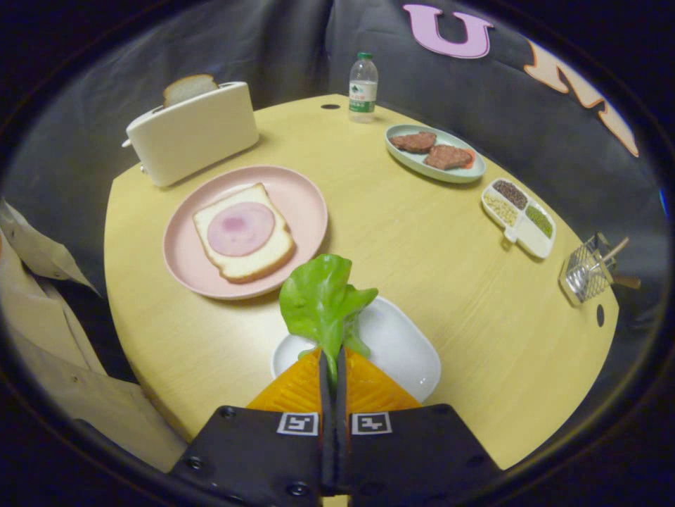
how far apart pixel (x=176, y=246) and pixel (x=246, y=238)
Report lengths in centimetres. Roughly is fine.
About 10cm.
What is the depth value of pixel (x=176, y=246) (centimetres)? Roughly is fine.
About 24cm.
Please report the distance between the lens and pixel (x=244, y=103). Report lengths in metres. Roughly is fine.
About 0.29m.
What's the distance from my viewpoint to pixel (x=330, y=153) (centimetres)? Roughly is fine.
About 39cm.
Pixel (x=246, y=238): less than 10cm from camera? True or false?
False.
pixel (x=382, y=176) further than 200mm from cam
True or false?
True.
